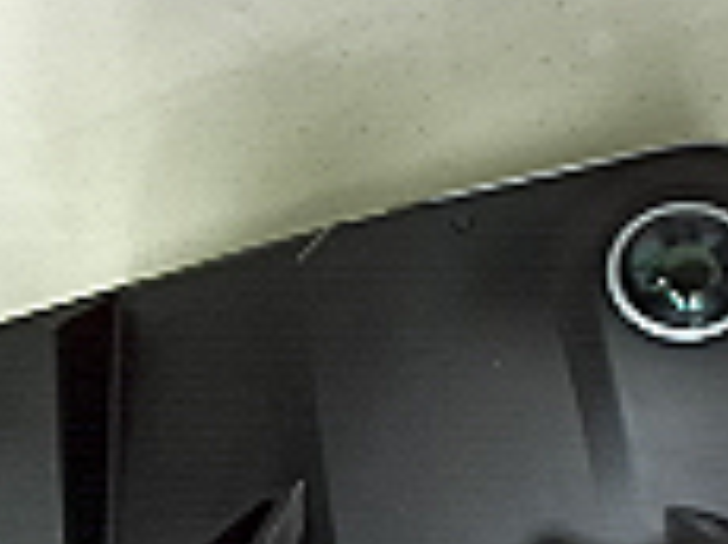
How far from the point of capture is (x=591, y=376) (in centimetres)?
23.0

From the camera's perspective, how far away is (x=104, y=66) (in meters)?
0.747

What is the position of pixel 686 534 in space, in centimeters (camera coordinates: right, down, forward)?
(8.0, 6.5, 13.7)

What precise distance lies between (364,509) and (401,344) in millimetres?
79

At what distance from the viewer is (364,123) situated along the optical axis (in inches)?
23.41

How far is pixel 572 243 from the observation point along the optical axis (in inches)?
9.26

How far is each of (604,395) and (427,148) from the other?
0.381m

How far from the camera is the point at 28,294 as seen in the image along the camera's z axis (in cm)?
81.3

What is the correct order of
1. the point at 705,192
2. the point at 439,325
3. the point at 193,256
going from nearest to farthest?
the point at 705,192
the point at 439,325
the point at 193,256

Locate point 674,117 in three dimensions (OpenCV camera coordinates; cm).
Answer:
(26.2, -13.1, 47.1)

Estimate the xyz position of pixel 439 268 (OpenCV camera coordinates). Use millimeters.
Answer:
(35, -1, 263)

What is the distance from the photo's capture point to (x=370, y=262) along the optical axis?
0.280 metres

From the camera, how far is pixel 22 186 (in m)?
0.814

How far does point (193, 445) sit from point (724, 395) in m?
0.300

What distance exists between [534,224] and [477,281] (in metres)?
0.035

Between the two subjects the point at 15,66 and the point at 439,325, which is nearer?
the point at 439,325

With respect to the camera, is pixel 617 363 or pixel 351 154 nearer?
pixel 617 363

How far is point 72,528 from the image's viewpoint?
36.7 centimetres

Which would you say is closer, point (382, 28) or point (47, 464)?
point (47, 464)

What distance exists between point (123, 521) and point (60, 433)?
71 mm

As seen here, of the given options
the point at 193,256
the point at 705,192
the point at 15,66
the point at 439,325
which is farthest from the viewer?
the point at 15,66

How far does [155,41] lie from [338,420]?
2.001 ft

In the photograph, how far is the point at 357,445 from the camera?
0.273m
